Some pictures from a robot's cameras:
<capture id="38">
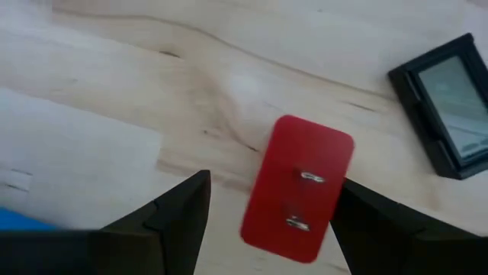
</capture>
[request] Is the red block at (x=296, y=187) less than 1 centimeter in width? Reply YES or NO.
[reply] NO
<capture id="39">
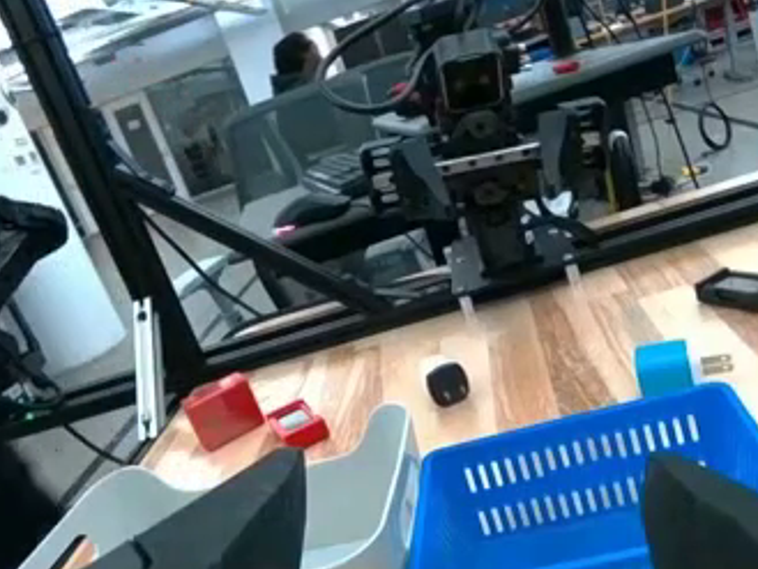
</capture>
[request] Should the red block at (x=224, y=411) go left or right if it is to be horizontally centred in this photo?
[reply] right
